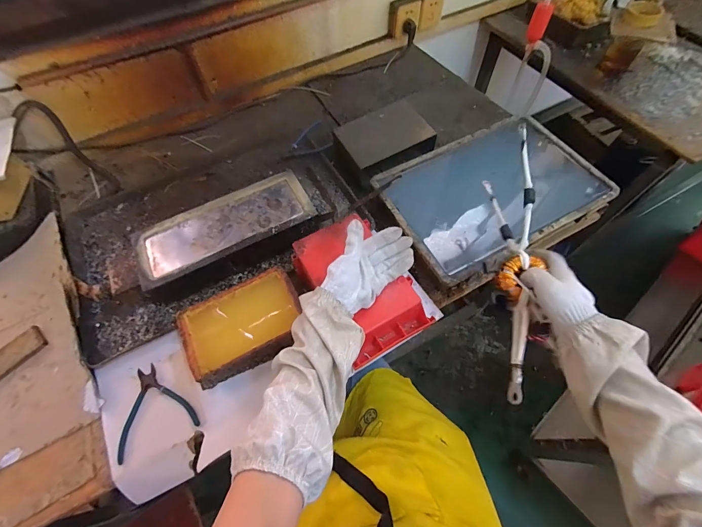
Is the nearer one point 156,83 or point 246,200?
point 246,200

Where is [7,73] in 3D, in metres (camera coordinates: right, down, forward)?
(-0.733, -0.406, 0.674)

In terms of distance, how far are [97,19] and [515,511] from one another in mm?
1831

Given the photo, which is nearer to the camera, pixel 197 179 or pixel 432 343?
pixel 197 179

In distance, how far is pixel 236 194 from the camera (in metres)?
0.65

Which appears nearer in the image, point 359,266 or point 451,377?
point 359,266

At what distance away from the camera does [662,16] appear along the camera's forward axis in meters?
0.89

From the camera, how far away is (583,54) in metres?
1.02

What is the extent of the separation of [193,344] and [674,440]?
24.10 inches

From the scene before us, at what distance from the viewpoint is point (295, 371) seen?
37.9 centimetres

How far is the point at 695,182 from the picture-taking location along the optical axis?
1.63 metres

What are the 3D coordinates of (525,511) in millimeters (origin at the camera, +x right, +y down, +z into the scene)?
(593, 838, 1069)

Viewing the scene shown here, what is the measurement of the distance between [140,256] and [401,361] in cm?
101.4

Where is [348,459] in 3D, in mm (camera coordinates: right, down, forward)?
(-4, 312, 503)

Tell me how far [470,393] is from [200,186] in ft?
3.98

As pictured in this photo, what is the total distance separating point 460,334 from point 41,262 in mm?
1345

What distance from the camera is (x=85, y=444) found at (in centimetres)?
53.8

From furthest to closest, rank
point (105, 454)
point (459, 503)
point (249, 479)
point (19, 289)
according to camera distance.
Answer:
point (19, 289) → point (105, 454) → point (459, 503) → point (249, 479)

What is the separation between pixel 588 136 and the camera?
6.010ft

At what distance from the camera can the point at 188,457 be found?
51.2 cm

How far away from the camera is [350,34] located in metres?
0.97

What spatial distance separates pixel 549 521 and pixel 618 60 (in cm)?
144.2

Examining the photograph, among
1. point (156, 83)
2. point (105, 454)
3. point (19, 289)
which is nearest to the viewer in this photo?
point (105, 454)
